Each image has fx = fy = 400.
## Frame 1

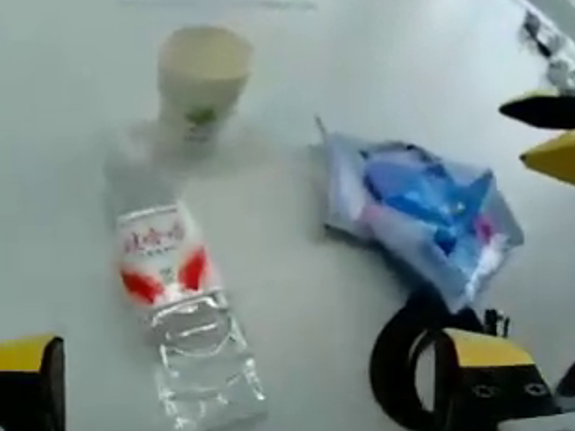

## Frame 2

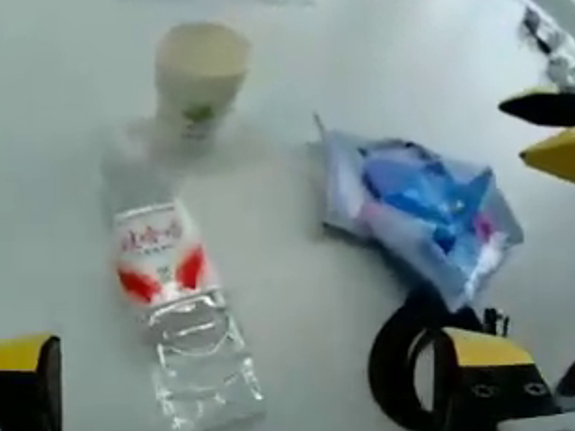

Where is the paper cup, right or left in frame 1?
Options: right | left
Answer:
left
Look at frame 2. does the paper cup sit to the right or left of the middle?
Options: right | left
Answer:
left
